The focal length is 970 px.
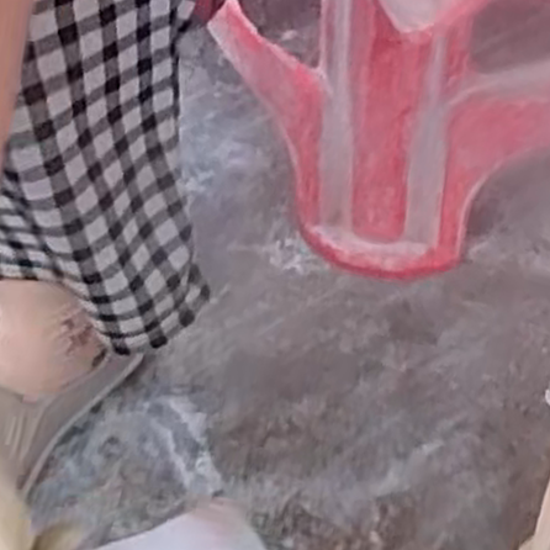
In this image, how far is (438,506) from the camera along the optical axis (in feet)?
1.984

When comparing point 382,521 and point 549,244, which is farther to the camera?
point 549,244

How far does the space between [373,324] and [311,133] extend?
5.55 inches

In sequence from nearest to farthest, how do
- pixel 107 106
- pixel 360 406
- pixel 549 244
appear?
pixel 107 106
pixel 360 406
pixel 549 244

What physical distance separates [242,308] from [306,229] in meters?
0.077

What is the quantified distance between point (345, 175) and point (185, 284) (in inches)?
8.21

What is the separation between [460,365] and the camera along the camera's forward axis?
2.171ft

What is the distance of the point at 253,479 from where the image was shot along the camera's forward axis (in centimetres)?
62.6

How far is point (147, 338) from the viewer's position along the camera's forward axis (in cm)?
50.1

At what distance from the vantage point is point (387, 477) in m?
0.617

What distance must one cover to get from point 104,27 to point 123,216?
9.5 cm

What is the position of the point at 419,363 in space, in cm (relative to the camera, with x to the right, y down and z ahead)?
(10.0, 6.1, 66.5)

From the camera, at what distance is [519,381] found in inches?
25.63

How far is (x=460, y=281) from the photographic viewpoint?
0.702 metres

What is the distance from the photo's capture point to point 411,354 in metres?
0.669

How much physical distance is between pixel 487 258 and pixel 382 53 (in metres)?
0.199

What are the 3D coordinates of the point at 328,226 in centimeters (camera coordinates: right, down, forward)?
(4.0, -3.6, 71.4)

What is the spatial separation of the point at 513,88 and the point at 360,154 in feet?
0.371

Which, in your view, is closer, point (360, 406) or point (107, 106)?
point (107, 106)

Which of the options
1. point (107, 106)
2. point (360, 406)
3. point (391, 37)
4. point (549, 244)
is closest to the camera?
point (107, 106)

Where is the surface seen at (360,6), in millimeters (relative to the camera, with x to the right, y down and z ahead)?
(52, -163, 579)

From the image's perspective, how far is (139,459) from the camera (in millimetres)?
640

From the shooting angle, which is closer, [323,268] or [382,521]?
[382,521]
